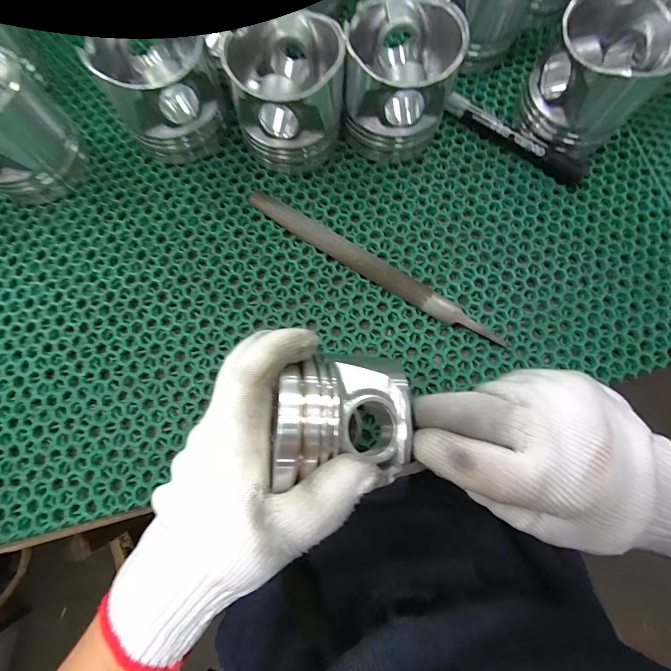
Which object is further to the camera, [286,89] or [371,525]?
[371,525]

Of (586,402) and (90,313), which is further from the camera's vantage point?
(90,313)

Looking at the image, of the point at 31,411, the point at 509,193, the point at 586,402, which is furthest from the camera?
the point at 509,193

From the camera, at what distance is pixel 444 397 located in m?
0.169

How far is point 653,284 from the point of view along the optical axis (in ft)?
0.933

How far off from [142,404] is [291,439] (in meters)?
0.142

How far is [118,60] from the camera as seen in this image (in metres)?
0.264

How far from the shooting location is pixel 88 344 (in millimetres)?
258

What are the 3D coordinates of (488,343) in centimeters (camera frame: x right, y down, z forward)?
(12.1, 0.7, 26.8)

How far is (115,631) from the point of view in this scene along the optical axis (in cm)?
13.9

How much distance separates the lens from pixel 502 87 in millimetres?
331

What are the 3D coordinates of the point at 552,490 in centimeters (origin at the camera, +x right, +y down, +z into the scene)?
(8.9, 6.4, 13.8)

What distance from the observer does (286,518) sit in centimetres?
14.2

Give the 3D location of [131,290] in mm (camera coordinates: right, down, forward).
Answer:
(-169, -37, 270)

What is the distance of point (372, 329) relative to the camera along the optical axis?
270 mm

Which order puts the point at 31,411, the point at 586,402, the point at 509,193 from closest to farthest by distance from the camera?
the point at 586,402 → the point at 31,411 → the point at 509,193

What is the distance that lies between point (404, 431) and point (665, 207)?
0.323m

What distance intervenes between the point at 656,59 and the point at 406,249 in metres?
0.221

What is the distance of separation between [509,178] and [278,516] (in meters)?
0.324

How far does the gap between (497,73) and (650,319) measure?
26.3 centimetres

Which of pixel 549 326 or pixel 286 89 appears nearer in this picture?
pixel 286 89

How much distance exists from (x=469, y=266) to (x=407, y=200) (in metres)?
0.078

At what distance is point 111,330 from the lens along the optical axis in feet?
0.859
